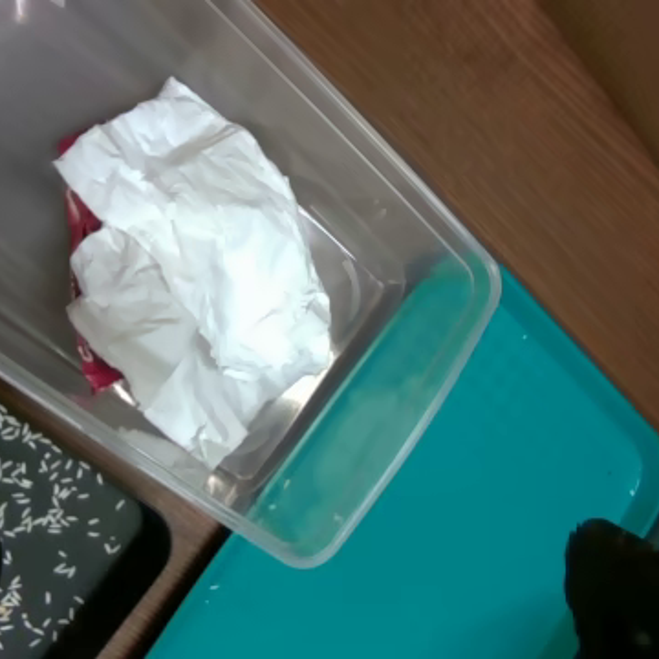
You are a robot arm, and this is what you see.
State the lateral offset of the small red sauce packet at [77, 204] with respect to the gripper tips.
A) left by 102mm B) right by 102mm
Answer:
A
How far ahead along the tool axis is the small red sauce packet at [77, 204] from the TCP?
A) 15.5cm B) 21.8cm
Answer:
B
